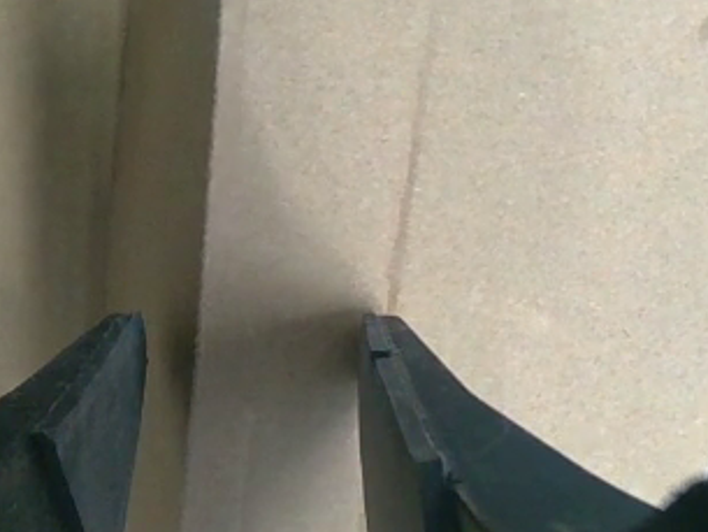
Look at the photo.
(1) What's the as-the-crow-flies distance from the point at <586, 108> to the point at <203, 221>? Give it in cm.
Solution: 6 cm
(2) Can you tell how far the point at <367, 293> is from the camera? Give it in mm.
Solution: 147 mm
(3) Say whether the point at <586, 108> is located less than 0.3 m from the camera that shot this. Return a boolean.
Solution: true
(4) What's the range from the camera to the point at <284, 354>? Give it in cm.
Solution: 15 cm
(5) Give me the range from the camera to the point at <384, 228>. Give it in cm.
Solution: 14 cm
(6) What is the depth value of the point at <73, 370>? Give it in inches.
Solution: 5 in
